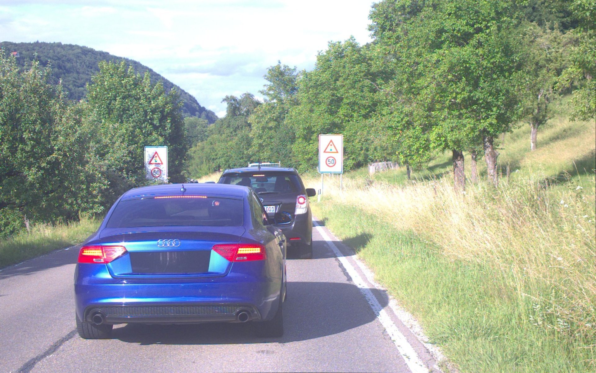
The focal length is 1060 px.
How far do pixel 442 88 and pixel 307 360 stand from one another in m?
20.2

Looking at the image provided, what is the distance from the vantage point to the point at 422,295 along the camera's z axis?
39.8ft

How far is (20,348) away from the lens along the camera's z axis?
30.8 feet

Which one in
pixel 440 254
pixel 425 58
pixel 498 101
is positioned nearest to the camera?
pixel 440 254

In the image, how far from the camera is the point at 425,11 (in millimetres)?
34199

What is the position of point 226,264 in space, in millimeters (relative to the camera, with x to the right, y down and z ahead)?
(-563, 654, 8553)

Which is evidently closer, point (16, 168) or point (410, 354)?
point (410, 354)

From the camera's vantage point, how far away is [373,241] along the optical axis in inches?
814

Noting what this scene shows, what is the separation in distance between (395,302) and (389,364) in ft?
13.3

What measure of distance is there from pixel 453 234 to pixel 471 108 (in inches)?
470

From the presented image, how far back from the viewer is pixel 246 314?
8.57 m

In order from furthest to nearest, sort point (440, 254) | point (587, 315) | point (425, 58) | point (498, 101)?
point (425, 58) > point (498, 101) > point (440, 254) > point (587, 315)

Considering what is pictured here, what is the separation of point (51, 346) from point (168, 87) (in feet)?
185

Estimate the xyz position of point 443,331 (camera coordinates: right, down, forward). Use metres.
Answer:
(1.34, 1.34, 9.68)

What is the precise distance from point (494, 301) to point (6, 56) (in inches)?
1012

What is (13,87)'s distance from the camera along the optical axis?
33.0 meters

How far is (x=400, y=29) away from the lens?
34755 mm

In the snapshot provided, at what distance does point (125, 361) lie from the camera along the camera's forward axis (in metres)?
8.58

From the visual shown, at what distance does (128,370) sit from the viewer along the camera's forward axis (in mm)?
8145

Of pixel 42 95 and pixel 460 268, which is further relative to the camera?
pixel 42 95

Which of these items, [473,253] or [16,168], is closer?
[473,253]

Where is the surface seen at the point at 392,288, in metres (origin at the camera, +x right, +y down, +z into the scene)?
(1.25, 1.36, 13.80)

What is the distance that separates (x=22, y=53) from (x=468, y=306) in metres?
25.3
